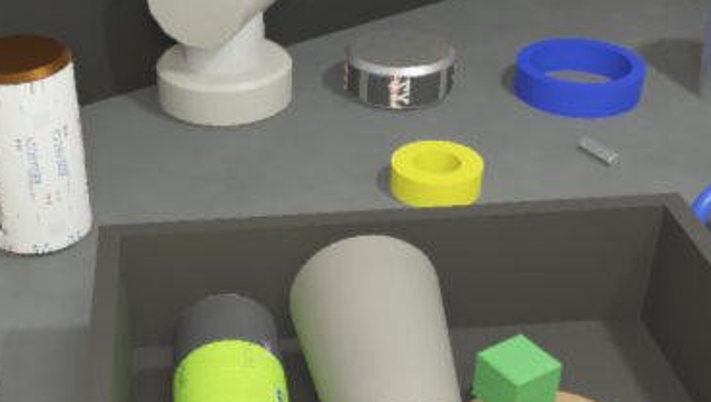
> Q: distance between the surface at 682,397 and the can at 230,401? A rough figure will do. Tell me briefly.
About 23 centimeters apart.
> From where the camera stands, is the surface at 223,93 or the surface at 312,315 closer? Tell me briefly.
The surface at 312,315, it seems.
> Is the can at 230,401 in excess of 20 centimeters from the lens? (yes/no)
yes
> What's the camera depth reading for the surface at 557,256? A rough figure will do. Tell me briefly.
Approximately 57 centimeters.
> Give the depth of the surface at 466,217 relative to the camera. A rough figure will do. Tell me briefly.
Roughly 55 centimeters.
